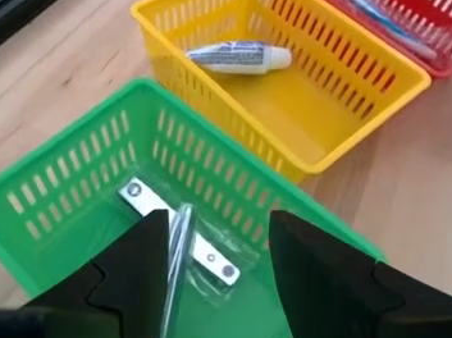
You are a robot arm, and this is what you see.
### if the hand moves 20 centimeters straight ahead, does it still fall short of the green basket at (72,176)
Return JSON.
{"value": false}

### Do I correct left or right to get aligned with the green basket at (72,176)? Return JSON.
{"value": "left"}

